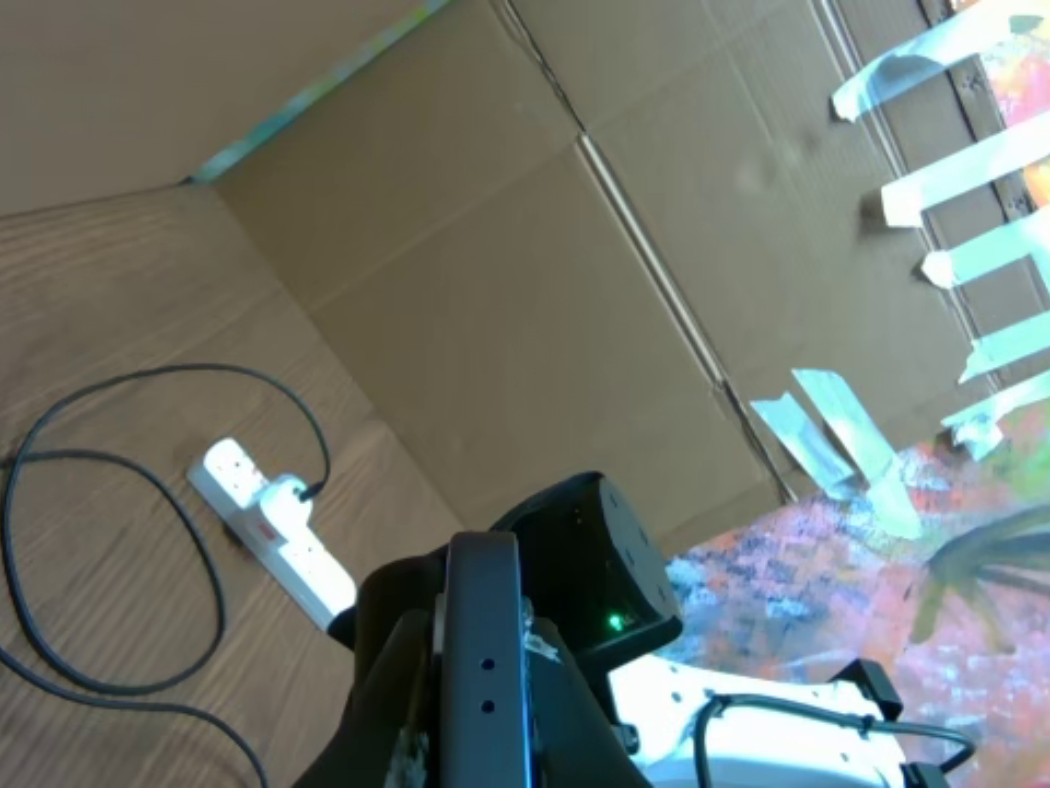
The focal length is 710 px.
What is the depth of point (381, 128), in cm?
88.8
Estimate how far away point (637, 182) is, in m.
0.885
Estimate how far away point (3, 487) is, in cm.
46.9
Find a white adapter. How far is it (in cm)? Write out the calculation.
Location: (261, 506)
Edge pixels: (252, 552), (308, 501)
Apparent span = √((308 − 252)² + (552 − 501)²) = 76 px
Physical span ≈ 6.9 cm
Distance from the camera = focal length × physical span ÷ apparent span = 710 × 6.9 ÷ 76 = 64.5 cm
